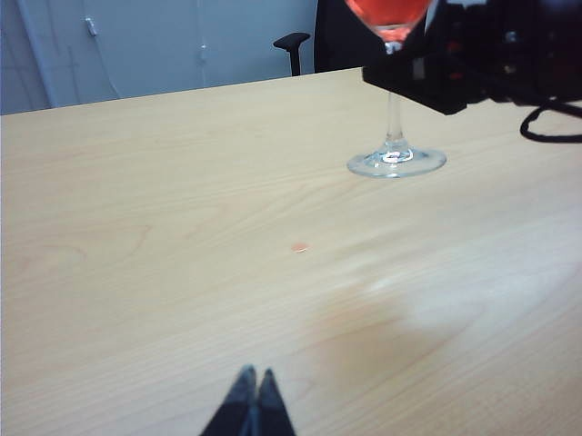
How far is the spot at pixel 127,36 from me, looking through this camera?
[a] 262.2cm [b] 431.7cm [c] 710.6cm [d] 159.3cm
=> d
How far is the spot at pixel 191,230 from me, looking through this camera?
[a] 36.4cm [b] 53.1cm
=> a
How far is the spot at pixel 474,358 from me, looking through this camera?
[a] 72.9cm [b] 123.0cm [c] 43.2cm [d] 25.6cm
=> d
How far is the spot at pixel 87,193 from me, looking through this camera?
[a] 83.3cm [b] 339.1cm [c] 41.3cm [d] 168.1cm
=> c
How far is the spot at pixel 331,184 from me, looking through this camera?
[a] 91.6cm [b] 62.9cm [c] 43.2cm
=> c
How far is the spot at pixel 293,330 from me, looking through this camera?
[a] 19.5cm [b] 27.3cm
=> b
